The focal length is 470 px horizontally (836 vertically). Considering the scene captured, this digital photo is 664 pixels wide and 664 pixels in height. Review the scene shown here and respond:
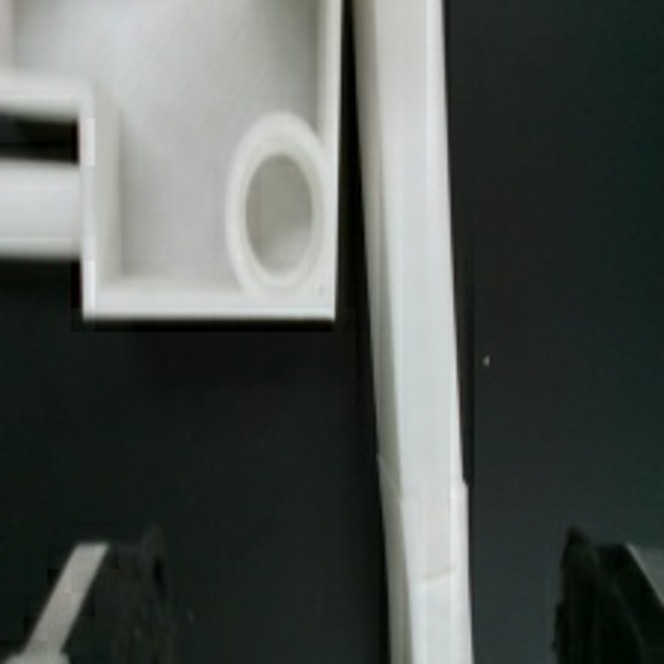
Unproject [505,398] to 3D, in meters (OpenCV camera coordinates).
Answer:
(0.066, 0.016, 0.183)

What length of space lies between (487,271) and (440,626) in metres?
0.075

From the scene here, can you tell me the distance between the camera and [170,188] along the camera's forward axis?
15.5 cm

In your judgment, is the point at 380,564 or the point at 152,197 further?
the point at 380,564

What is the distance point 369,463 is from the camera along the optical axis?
0.176 metres

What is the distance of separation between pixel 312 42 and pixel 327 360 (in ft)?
0.204

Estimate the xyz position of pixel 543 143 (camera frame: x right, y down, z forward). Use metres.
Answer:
(0.078, -0.039, 0.177)

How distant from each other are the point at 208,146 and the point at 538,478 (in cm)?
14.4

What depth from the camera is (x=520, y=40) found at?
173 mm

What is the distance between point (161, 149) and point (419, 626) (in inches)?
4.82

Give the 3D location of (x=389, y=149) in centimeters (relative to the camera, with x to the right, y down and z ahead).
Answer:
(1.6, -3.0, 14.0)

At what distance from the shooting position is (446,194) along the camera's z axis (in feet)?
0.473

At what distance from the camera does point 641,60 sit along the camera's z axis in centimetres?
18.1

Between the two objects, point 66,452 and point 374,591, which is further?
point 374,591

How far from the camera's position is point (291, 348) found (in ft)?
0.551

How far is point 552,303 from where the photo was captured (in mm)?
183

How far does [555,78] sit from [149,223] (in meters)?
0.149

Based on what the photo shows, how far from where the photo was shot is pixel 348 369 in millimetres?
172

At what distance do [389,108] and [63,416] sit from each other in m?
0.121

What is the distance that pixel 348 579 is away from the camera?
17.9cm
